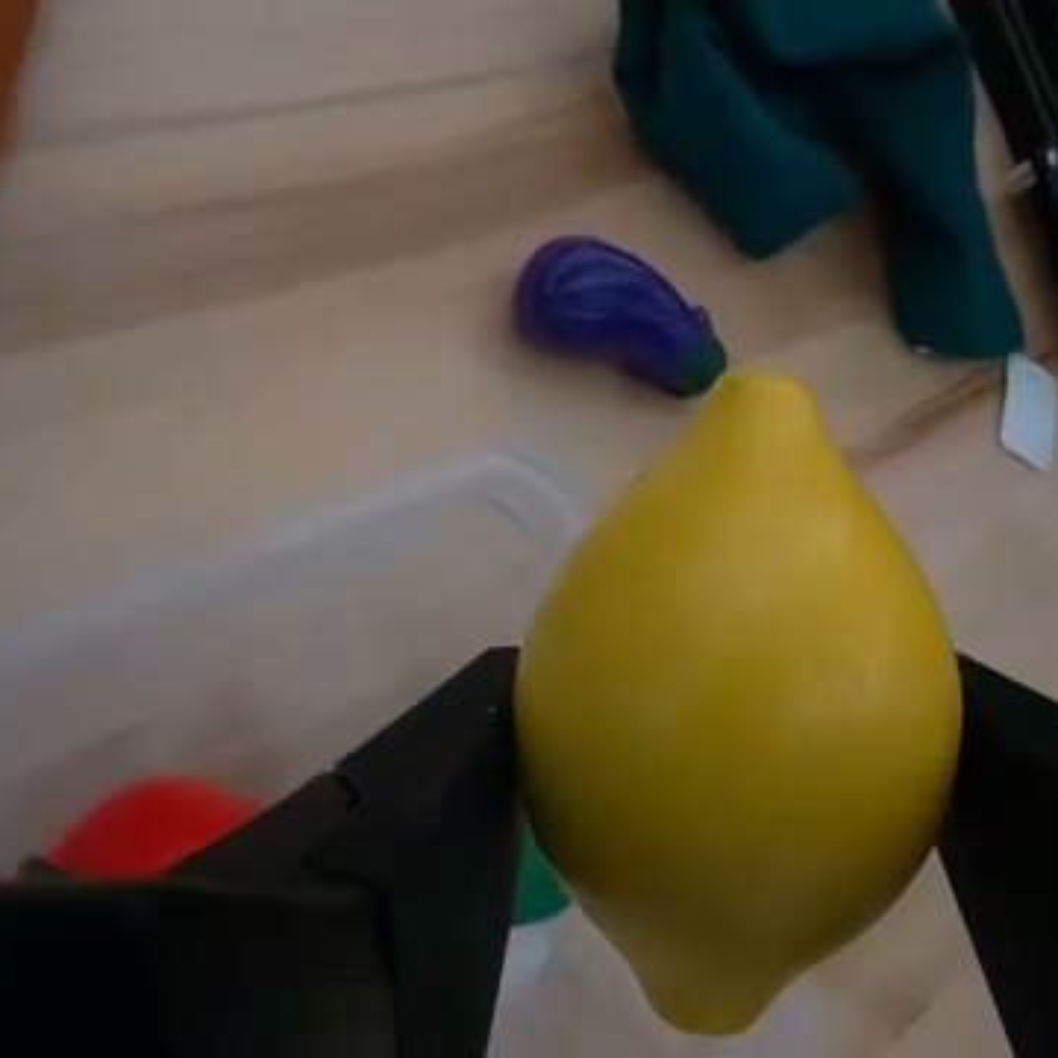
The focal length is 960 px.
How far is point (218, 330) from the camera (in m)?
0.25
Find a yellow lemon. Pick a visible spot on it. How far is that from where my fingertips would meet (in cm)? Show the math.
Where the fingertips would meet: pixel (722, 705), depth ≈ 11.0 cm
Yellow lemon: pixel (736, 700), depth ≈ 7.8 cm
Ahead = object depth − fingertip depth = 7.8 − 11.0 = -3.2 cm
Right of the fingertips ≈ -0.2 cm
Down from the fingertips ≈ -0.6 cm
Straight-line distance = √(ahead² + right² + down²) = √((-3.2)² + (-0.2)² + (-0.6)²) = 3.3 cm
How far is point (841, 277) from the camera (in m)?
0.38
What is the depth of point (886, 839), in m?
0.08
